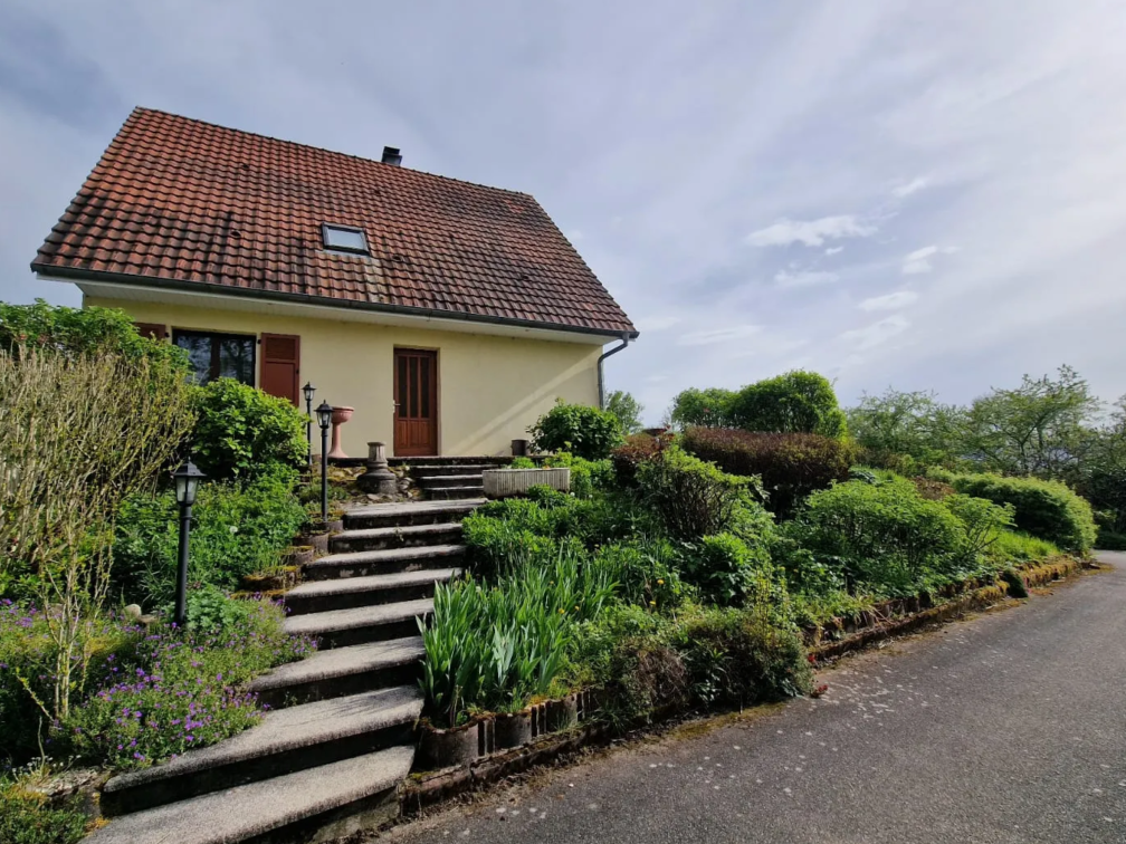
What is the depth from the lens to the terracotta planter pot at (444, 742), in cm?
269.9
